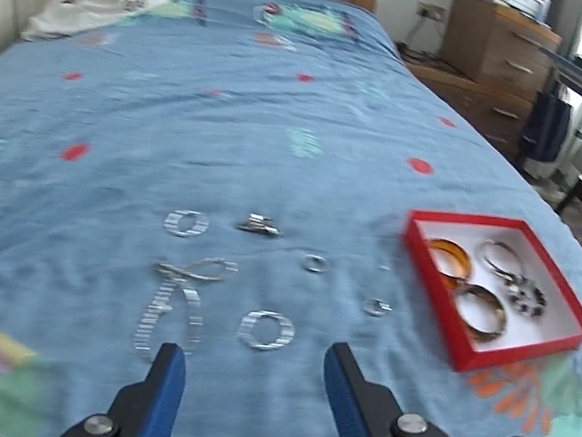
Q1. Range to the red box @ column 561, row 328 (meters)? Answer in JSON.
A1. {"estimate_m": 0.353}

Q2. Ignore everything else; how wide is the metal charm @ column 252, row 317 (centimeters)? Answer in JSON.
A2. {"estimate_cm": 5.0}

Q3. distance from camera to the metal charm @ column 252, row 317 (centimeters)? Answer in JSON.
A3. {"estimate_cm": 34.0}

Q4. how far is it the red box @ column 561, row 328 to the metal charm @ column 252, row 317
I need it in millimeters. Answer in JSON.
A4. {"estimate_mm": 388}

